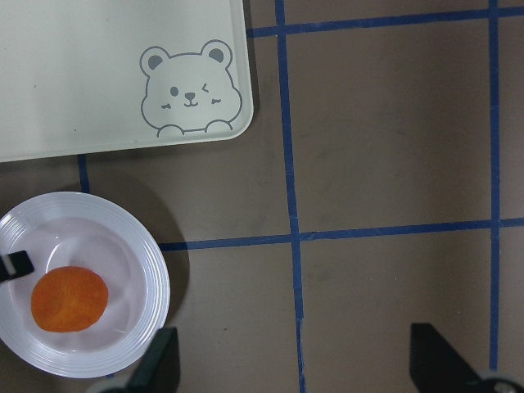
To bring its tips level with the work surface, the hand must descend 0.298m.
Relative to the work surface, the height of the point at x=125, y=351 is 0.024m.
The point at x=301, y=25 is 0.000m above the work surface.
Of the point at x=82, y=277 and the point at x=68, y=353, the point at x=68, y=353 is lower.
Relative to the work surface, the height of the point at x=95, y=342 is 0.018m.
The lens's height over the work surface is 0.447m.
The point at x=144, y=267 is 0.025m above the work surface.
